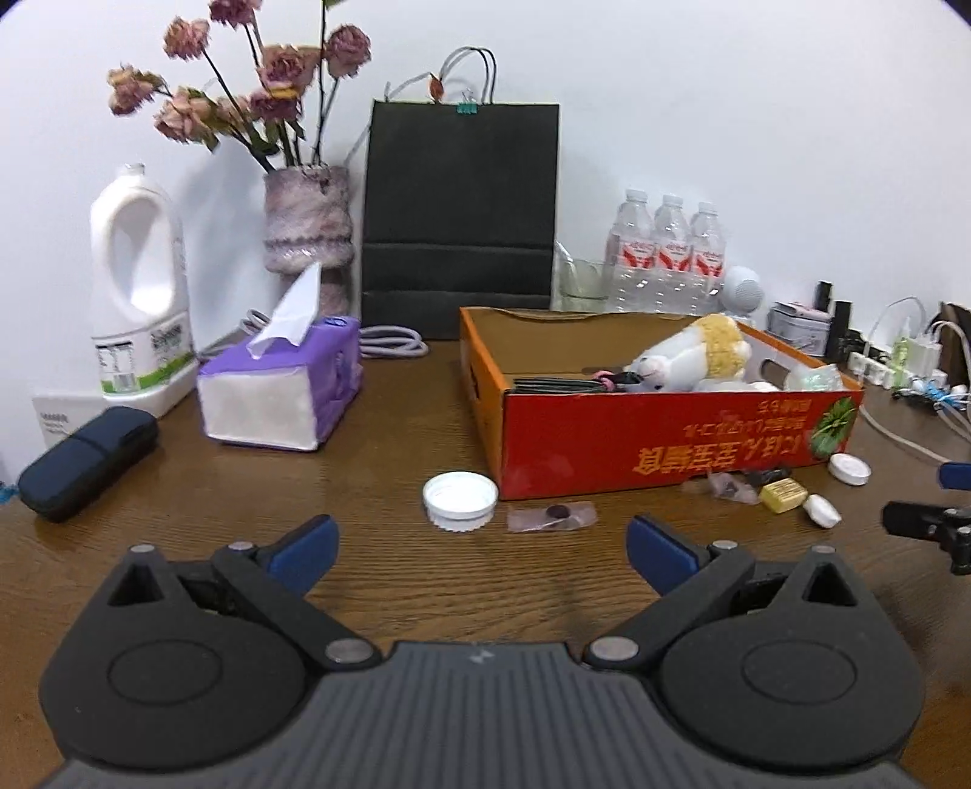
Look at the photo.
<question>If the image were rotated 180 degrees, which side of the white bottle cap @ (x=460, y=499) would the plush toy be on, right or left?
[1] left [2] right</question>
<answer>1</answer>
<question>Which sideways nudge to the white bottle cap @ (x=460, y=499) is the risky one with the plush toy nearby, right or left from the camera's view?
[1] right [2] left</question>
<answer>1</answer>
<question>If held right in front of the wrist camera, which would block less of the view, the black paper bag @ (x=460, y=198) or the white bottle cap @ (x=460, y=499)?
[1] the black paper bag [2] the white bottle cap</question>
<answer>2</answer>
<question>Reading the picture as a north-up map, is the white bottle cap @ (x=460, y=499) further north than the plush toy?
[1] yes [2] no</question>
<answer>2</answer>
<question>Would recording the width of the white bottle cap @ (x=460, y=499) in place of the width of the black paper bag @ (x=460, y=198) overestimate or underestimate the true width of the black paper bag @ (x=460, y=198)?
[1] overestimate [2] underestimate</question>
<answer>2</answer>
